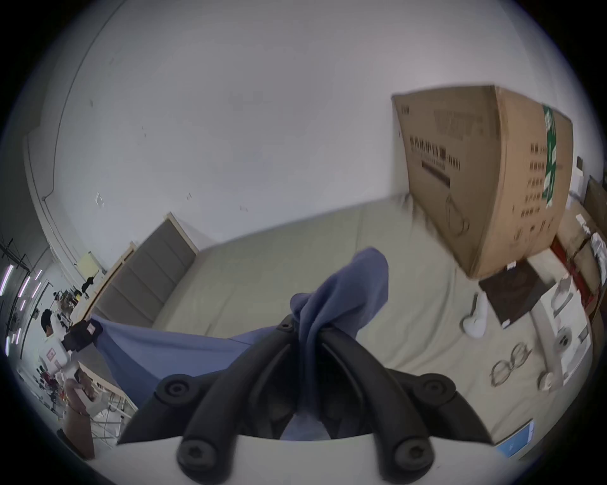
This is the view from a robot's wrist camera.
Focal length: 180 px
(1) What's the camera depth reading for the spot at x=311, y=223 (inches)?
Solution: 36 inches
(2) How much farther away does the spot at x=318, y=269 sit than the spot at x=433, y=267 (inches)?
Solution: 7 inches
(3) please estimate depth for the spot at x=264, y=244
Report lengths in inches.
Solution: 37 inches
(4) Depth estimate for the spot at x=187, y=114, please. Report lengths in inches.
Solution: 26 inches
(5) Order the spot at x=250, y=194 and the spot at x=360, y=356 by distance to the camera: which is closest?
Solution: the spot at x=360, y=356
